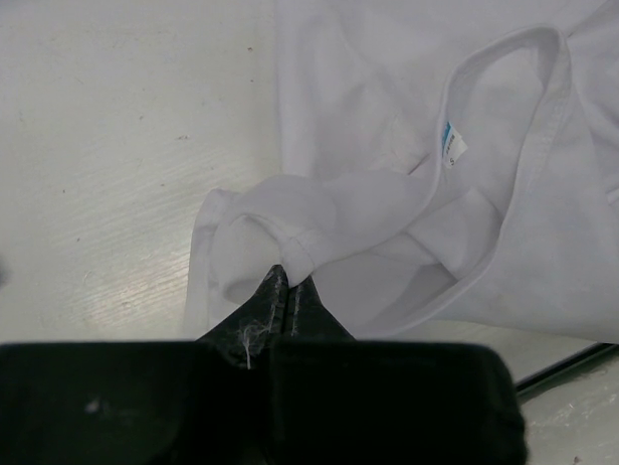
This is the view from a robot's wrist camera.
What's the distance to the spot at 71,72 from the camera position, in centimetres? Answer: The camera is 26.5cm from the spot at 71,72.
Estimate the camera's range to the small blue label. Measure in centimetres. Answer: Depth: 26.0cm.
How far does the camera sit from the t-shirt at 388,110, in centimetres? Answer: Estimated at 26.7cm.
Where along the depth axis is the spot at 477,31, counting from the camera, in centimetres? Answer: 28.3cm, roughly.
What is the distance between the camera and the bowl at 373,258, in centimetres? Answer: I don't see a bowl.
